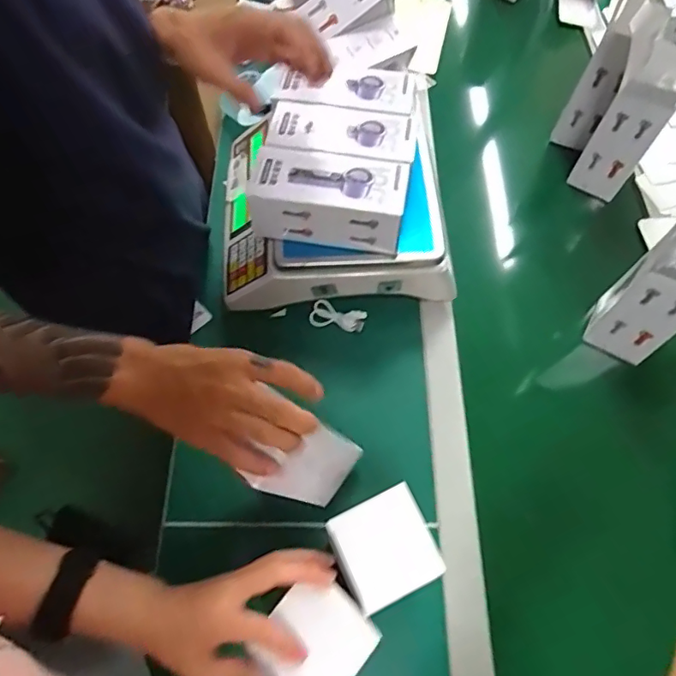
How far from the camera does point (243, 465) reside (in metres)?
0.410

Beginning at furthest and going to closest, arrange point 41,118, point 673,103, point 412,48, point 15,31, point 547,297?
1. point 547,297
2. point 412,48
3. point 673,103
4. point 41,118
5. point 15,31

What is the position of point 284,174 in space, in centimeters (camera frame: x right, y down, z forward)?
(-5.7, -17.2, 53.5)

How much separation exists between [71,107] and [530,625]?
764 millimetres

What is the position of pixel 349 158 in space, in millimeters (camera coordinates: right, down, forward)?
(12, -193, 546)

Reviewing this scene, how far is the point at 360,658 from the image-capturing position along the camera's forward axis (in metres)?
0.374

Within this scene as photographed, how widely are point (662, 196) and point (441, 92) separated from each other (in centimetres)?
70.6

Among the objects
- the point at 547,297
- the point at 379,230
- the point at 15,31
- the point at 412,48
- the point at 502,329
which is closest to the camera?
the point at 15,31

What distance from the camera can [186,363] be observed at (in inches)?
16.08

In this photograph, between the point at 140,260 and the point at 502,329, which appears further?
the point at 502,329

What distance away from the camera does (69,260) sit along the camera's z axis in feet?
1.712

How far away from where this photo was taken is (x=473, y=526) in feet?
1.840

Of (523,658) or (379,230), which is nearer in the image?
(379,230)

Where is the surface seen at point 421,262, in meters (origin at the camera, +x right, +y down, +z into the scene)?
(0.095, -0.087, 0.590)

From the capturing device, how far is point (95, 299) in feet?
1.934

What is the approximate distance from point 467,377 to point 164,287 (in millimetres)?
764

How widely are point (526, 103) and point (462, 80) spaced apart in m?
0.181

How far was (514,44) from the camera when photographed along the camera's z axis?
3.805ft

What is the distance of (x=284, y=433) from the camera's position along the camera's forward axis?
16.23 inches

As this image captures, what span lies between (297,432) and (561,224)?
0.684 m

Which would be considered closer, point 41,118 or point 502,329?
point 41,118

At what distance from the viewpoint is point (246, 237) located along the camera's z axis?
0.650 m

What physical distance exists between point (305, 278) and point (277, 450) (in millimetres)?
241
